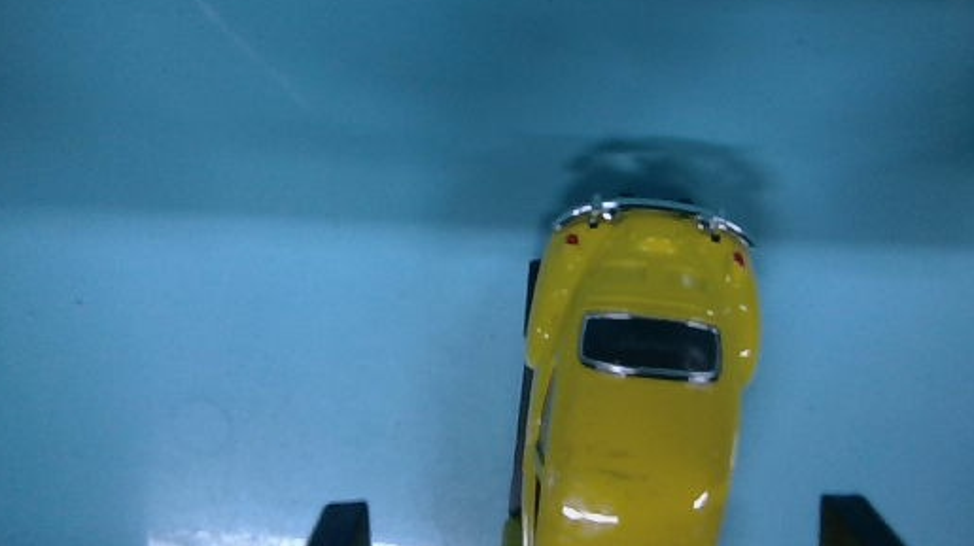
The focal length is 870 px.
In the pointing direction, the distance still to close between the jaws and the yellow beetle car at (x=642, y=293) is 0.8 centimetres.
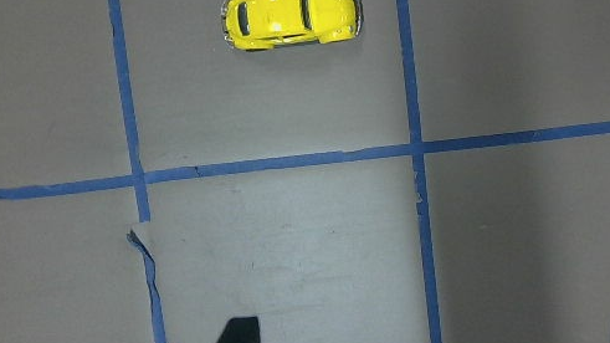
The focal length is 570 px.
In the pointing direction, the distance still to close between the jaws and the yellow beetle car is 31.0 centimetres.
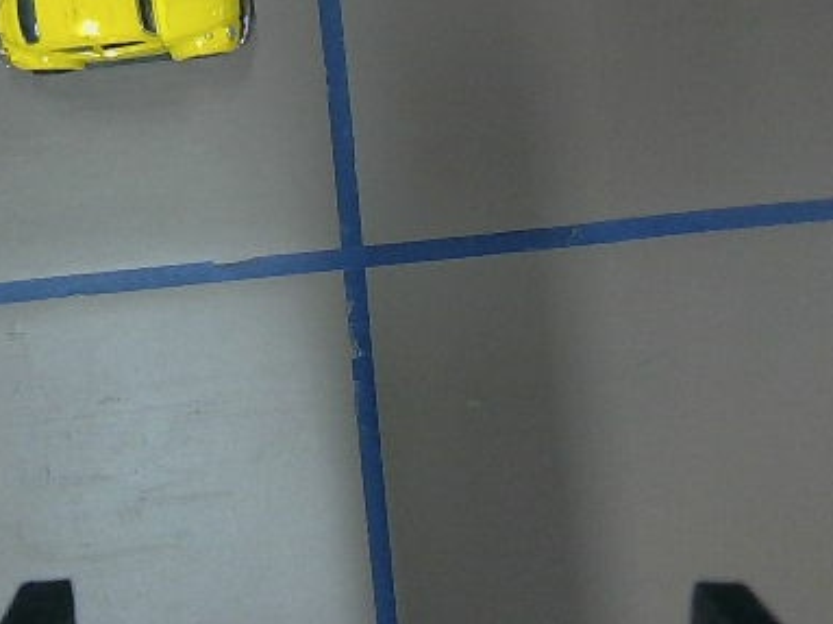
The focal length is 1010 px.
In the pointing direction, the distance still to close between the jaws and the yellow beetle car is 27.7 centimetres.
